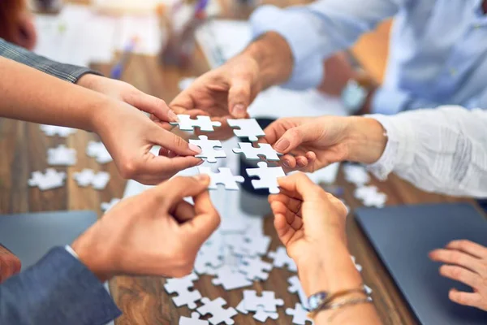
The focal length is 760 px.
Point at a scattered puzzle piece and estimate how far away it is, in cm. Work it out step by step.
Pixel: (196, 123)
Edge pixels: (170, 122), (221, 124)
Size in pixels = √((221 - 170)² + (124 - 122)²) = 51 px
Actual size ≈ 5.2 cm
Depth = focal length · actual size / size in pixels = 760 · 5.2 / 51 = 77.5 cm
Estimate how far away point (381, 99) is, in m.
1.105
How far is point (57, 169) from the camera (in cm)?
91.3
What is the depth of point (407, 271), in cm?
83.8
